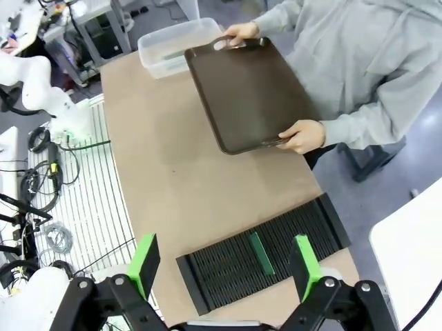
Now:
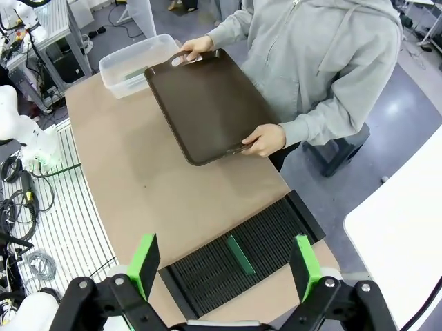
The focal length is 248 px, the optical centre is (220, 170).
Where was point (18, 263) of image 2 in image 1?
[35, 233]
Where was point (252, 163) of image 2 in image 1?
[286, 158]
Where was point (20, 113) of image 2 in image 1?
[53, 85]
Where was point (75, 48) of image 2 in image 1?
[115, 25]
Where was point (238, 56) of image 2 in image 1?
[283, 48]
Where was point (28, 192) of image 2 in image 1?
[53, 164]
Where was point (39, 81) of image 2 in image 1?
[76, 55]
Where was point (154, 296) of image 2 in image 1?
[167, 285]
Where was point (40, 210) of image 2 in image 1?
[63, 183]
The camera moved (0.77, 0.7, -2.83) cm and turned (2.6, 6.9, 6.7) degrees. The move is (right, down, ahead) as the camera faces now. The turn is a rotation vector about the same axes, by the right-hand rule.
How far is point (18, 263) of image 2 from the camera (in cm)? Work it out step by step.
Match in image 1: (35, 233)
Lens distortion: too large to triangulate
Estimated depth ≈ 77.7 cm
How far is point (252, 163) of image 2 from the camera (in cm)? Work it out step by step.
Match in image 1: (286, 158)
Lens distortion: small
Without the rotation = (286, 158) rotated by (-2.6, -6.9, -6.7) degrees = (254, 164)
Parallax in x = 254 - 252 = 2 px, too small to triangulate
Estimated depth ≈ 83.2 cm
